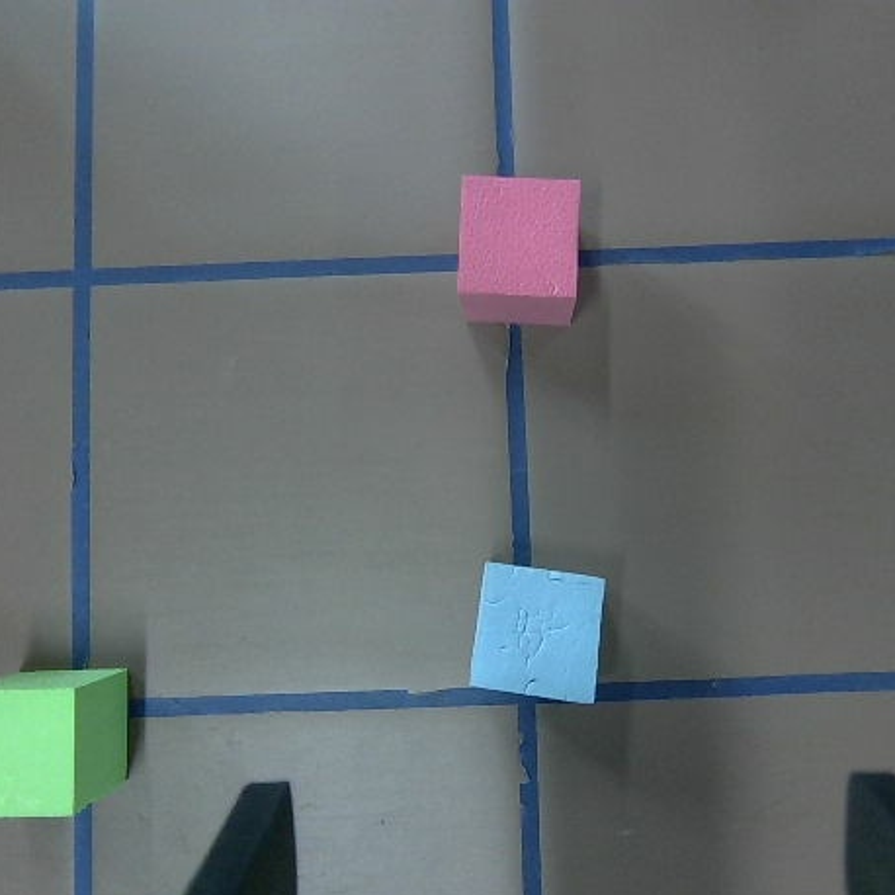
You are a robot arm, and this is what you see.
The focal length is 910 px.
Prompt: Range to the pink block seen at (518, 247) (centimetres)? Round it.
Response: around 44 centimeters

Prompt: how far is the green block seen at (38, 739) from the pink block seen at (518, 247) in real life
Measure in centimetres. Round it.
Response: around 33 centimeters

Prompt: How wide does the pink block seen at (518, 247) measure (centimetres)? Round it.
Response: around 6 centimeters

